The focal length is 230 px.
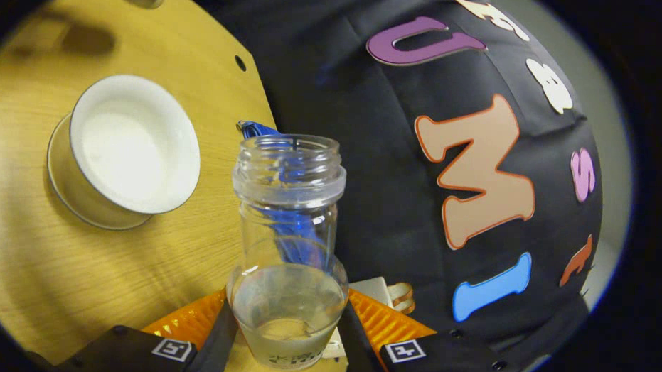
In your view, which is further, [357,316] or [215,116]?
[215,116]

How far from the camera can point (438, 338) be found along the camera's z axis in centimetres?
6.9

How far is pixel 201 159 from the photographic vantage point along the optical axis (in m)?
0.267

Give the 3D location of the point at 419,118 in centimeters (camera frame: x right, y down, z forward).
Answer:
(23.0, -19.2, 52.8)

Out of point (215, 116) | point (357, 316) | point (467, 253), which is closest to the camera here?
point (357, 316)

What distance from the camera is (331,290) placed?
3.97 inches

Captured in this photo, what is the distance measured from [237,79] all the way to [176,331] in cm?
58.6

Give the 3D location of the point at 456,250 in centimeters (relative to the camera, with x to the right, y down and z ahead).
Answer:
(32.4, 17.7, 48.9)

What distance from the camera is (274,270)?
0.093 meters

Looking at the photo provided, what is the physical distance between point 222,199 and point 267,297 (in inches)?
9.03

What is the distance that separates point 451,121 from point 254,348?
0.621 metres

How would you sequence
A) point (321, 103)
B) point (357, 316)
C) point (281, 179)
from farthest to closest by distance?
point (321, 103) → point (357, 316) → point (281, 179)

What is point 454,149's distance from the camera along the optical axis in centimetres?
50.4

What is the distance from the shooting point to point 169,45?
24.4 cm

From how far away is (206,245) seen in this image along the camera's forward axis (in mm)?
216

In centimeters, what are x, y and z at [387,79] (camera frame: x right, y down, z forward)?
(16.7, -32.9, 55.0)

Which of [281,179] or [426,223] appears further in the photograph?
[426,223]

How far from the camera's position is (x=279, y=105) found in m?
0.627

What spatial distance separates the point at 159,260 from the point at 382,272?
504 mm

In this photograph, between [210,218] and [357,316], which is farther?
[210,218]

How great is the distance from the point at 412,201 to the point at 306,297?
0.478 meters

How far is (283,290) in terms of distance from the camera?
0.092 m

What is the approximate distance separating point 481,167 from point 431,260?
28.9 cm
